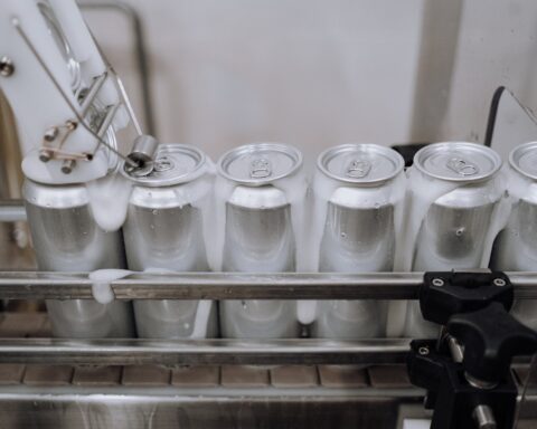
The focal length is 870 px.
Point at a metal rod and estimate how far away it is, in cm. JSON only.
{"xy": [62, 92], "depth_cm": 50.7}
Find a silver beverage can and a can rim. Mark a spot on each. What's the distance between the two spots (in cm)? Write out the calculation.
Silver beverage can: pixel (170, 238), depth ≈ 55.0 cm
Can rim: pixel (367, 148), depth ≈ 57.4 cm
Offset in the image plane ≈ 14.0 cm
Depth offset = 57.4 − 55.0 = 2.4 cm
Straight-line distance = √(offset in the image plane² + depth offset²) = √(14.0² + 2.4²) = 14.2 cm
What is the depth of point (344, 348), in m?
0.562
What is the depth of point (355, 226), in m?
0.539
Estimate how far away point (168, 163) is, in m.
0.565
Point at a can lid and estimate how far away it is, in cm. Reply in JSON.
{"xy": [458, 161], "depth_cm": 56.2}
